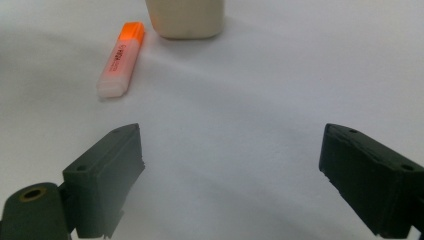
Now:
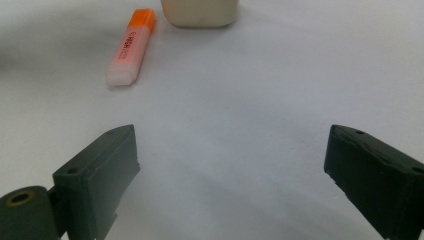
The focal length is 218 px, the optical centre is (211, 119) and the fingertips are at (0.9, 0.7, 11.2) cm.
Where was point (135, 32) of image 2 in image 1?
[124, 45]
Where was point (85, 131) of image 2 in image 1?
[79, 141]
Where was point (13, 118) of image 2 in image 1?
[6, 132]
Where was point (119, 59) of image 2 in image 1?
[110, 72]
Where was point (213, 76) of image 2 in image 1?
[202, 85]
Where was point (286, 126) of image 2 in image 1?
[279, 128]
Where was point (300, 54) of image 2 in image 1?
[286, 61]
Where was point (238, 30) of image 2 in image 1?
[225, 40]
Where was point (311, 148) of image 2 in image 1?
[306, 148]
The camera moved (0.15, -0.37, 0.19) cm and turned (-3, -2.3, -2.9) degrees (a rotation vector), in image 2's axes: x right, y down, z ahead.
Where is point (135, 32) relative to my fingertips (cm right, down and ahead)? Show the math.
In image 1: (124, 45)
Lens distortion: small
Corrected for the turn = (124, 45) rotated by (3, 2.3, 2.9) degrees = (137, 29)
Parallax in y = 29 - 32 = -3 px, too small to triangulate
Depth by eye: about 21.5 cm
Right of the camera: about -7.6 cm
Down from the camera: about -8.7 cm
From the fingertips = (right, down, depth) - fingertips = (-7.6, -8.7, 21.5) - (0.9, 0.7, 11.2) = (-8.5, -9.4, 10.3) cm
Between the fingers? no
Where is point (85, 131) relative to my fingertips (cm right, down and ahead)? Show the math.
In image 1: (79, 141)
Lens distortion: small
Corrected for the turn = (79, 141) rotated by (3, 2.3, 2.9) degrees = (90, 123)
Parallax in y = 123 - 131 = -8 px, too small to triangulate
Depth by eye: about 15.8 cm
Right of the camera = (x - centre x) * depth / focal length = (85 - 211) * 15.8 / 218 = -9.1 cm
Down from the camera = (y - centre y) * depth / focal length = (131 - 119) * 15.8 / 218 = 0.9 cm
From the fingertips = (right, down, depth) - fingertips = (-9.1, 0.9, 15.8) - (0.9, 0.7, 11.2) = (-10.0, 0.2, 4.6) cm
Between the fingers? no
